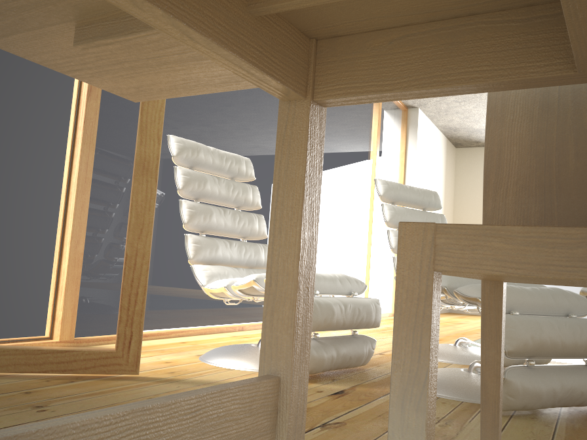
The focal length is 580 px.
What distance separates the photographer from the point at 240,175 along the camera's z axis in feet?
9.64

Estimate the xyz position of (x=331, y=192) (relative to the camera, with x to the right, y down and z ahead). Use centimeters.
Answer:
(33, -24, 500)

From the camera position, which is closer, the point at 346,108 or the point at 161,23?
the point at 161,23

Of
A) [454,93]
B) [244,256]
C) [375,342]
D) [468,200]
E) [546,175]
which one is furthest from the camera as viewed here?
[468,200]

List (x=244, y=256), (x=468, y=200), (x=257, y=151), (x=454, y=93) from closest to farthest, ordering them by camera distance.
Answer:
(x=454, y=93) < (x=244, y=256) < (x=257, y=151) < (x=468, y=200)

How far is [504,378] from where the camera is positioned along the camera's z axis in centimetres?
170

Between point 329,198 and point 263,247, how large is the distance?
2.20 m

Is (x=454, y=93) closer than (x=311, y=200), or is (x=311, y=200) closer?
(x=454, y=93)

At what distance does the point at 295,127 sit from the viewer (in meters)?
0.84

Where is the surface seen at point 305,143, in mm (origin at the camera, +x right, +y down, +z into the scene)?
(17, -109, 831)

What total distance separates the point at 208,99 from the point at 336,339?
5.71 ft

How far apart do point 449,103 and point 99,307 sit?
18.1 feet

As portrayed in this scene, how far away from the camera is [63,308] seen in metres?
1.87

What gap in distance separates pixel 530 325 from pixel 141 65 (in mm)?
1370

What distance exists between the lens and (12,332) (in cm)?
182

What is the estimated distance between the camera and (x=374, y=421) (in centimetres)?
156

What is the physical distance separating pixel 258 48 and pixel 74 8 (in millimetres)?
280

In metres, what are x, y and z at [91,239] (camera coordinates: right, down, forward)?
(-0.66, 0.07, 1.91)

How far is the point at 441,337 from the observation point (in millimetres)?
4254

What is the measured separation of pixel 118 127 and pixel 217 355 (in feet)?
3.26

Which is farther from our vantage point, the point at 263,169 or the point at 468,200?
the point at 468,200

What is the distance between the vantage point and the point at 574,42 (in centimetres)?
59

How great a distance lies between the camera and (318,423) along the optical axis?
4.93 ft
